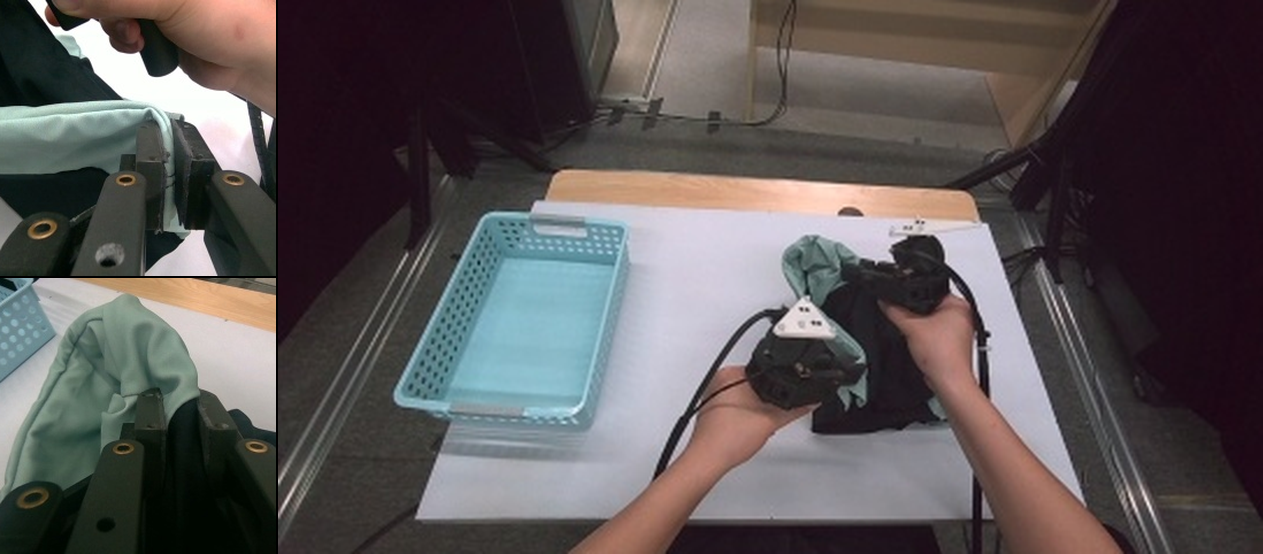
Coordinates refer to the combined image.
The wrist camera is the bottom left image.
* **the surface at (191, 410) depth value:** 4 inches
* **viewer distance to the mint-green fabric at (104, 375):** 6 inches
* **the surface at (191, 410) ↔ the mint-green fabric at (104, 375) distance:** 3 inches
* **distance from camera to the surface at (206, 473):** 3 inches
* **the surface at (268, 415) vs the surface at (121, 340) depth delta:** 4 inches
